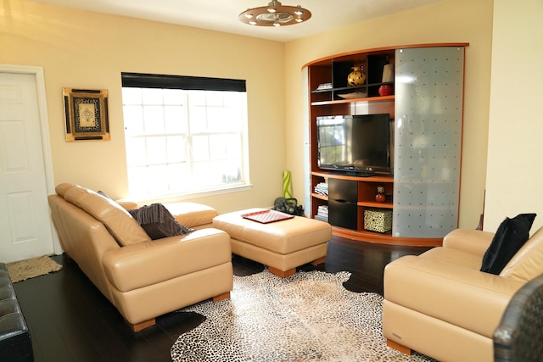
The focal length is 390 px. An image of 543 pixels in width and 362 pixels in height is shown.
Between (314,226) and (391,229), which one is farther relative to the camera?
(391,229)

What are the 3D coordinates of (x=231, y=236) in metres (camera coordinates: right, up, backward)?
(-0.42, -0.58, -3.97)

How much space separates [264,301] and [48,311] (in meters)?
1.69

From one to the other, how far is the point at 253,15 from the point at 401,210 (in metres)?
2.69

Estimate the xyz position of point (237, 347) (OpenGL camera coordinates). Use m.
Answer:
(-0.21, -1.04, -2.42)

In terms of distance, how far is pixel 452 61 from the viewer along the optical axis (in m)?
4.21

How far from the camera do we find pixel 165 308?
2.73m

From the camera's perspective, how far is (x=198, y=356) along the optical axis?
2.33 meters

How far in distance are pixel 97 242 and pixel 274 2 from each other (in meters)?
2.40

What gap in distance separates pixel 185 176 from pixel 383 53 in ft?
10.2

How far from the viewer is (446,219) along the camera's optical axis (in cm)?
438

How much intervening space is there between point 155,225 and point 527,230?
2401 mm

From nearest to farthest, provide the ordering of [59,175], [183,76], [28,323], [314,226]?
[28,323] → [314,226] → [59,175] → [183,76]

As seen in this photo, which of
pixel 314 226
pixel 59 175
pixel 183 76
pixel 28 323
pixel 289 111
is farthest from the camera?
pixel 289 111

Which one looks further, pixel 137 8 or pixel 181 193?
pixel 181 193

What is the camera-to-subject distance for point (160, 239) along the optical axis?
2.87 m

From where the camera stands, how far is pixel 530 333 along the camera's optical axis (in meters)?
0.73

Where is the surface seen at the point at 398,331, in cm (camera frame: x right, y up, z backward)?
(74, -88, -226)

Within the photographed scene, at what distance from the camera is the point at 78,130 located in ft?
14.5

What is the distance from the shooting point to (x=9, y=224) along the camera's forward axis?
4.19 metres

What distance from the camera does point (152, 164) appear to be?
521 cm

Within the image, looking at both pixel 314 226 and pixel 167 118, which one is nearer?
pixel 314 226

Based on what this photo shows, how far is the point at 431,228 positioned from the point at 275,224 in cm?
191
